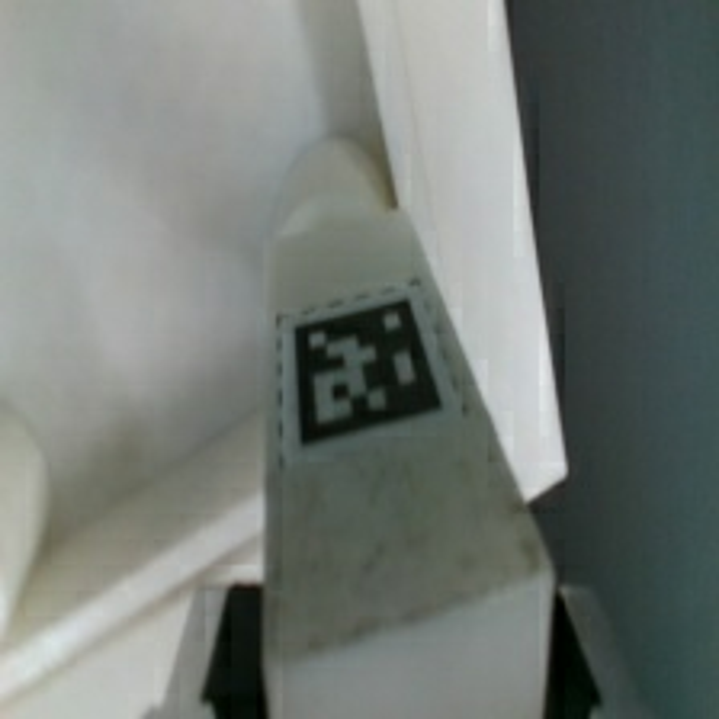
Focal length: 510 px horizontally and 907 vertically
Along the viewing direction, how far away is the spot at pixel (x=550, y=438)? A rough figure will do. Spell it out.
thirteen centimetres

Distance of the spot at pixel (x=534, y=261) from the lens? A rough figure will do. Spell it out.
twelve centimetres

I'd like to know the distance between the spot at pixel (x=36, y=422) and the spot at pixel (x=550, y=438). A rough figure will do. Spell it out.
fifteen centimetres

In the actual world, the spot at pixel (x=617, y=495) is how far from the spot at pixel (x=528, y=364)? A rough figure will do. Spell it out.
seven centimetres

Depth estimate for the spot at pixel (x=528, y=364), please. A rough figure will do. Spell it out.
thirteen centimetres

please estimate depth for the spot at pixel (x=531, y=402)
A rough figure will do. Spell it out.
thirteen centimetres

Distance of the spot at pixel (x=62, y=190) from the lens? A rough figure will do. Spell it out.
fourteen centimetres

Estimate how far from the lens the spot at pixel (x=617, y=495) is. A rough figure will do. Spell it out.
seventeen centimetres

